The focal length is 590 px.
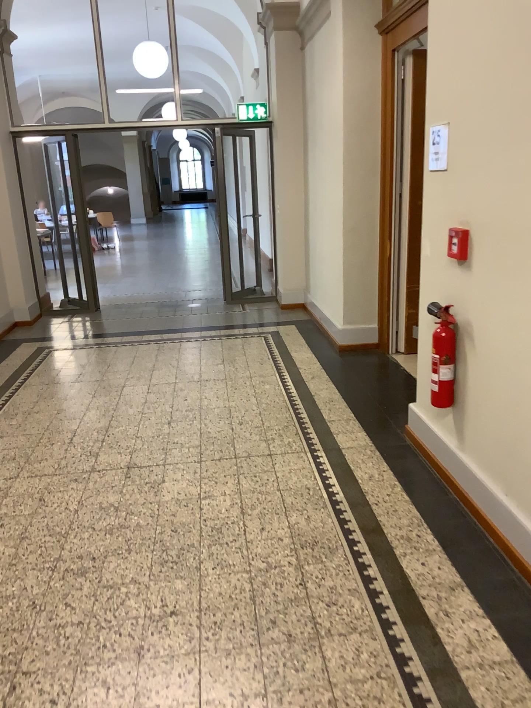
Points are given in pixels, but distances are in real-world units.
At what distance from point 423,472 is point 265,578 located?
3.72 ft

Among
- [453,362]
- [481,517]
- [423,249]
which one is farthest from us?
[423,249]

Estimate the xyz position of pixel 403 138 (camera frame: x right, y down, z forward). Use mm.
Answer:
(1100, -1640, 4637)

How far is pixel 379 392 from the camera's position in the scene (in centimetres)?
420

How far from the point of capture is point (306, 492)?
2949 millimetres

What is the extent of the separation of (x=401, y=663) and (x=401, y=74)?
420 cm

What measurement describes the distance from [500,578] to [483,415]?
678mm

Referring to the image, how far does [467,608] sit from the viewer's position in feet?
6.91

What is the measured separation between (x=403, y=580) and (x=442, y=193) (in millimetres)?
1767

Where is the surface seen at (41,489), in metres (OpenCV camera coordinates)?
(-1.17, 0.75, 3.08)

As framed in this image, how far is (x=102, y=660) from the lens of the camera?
6.38 ft

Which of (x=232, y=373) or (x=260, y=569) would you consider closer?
(x=260, y=569)

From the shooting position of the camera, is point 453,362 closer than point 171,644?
No

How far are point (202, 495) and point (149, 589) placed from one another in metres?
0.71

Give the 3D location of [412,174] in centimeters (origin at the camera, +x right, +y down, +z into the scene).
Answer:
(115, -133, 455)

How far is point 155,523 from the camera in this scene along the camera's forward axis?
2.74 metres

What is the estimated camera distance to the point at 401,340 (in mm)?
4742

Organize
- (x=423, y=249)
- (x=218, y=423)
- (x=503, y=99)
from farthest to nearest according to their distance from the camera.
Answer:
(x=218, y=423), (x=423, y=249), (x=503, y=99)

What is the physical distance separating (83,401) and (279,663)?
2.84m

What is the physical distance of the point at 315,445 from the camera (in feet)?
11.4

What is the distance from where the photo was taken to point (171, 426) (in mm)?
3826

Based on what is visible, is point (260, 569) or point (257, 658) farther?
point (260, 569)

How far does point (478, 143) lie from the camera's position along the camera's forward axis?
8.06 ft
